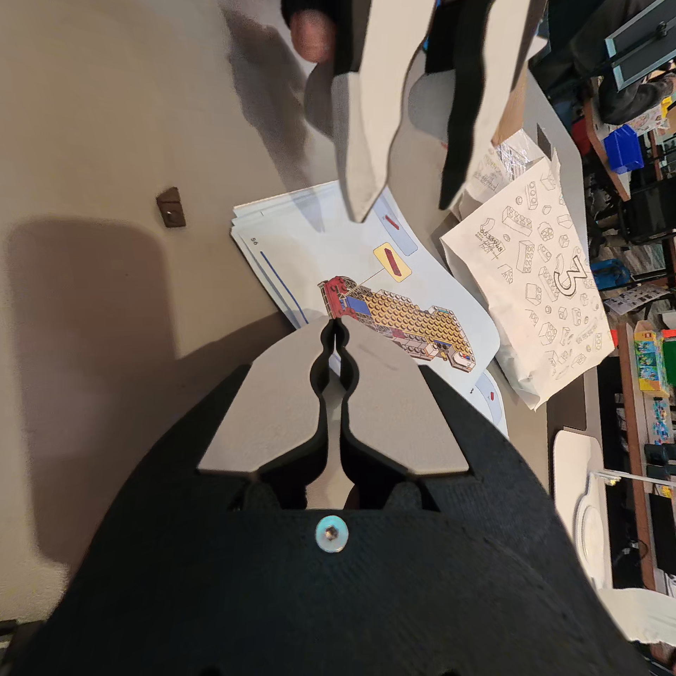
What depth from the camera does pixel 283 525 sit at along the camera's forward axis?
0.167 ft

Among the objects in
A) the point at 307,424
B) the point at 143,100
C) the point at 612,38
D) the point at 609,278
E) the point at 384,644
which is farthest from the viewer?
the point at 609,278

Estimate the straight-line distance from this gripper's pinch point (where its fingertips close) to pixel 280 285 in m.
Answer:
0.04

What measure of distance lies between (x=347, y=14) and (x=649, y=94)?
8.372ft

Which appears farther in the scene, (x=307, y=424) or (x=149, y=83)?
(x=149, y=83)

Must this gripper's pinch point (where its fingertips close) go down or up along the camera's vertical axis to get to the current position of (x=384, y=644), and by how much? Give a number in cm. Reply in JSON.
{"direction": "down", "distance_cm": 5.0}

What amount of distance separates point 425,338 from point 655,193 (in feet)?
13.64

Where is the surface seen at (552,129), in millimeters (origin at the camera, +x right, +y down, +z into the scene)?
(354, -344, 469)

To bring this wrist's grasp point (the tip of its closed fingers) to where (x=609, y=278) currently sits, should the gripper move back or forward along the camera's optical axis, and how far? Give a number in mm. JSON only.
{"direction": "forward", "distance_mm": 2917}

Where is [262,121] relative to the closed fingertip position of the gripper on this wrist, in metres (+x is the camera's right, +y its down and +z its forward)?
(-0.043, -0.116, 0.020)

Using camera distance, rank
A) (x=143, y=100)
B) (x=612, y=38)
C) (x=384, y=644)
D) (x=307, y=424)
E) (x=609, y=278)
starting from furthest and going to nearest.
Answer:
(x=609, y=278)
(x=612, y=38)
(x=143, y=100)
(x=307, y=424)
(x=384, y=644)

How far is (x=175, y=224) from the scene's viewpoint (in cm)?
12.8

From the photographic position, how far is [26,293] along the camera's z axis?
0.331ft

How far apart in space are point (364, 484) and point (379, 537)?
0.03 meters

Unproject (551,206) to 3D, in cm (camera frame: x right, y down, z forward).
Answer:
(18.8, -11.6, 25.0)

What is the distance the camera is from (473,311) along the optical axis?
205 millimetres

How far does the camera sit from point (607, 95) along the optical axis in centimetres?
155.8

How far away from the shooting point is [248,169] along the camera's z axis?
156 millimetres

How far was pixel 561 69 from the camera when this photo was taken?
1472mm

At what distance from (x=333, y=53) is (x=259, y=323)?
0.382ft

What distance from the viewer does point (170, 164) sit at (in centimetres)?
13.3

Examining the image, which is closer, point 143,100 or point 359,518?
point 359,518

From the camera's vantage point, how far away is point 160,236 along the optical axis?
127 millimetres

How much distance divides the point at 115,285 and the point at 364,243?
139mm

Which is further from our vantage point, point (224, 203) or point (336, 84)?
point (224, 203)

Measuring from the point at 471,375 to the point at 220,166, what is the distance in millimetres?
189

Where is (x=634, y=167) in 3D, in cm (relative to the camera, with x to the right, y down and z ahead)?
(177.9, -102.0, 169.9)
